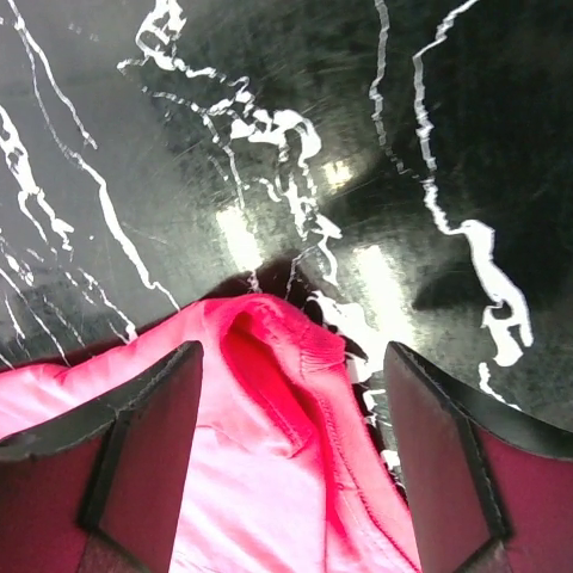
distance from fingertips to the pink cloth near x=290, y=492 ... 10.4 cm.
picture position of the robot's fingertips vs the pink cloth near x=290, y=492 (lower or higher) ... Higher.
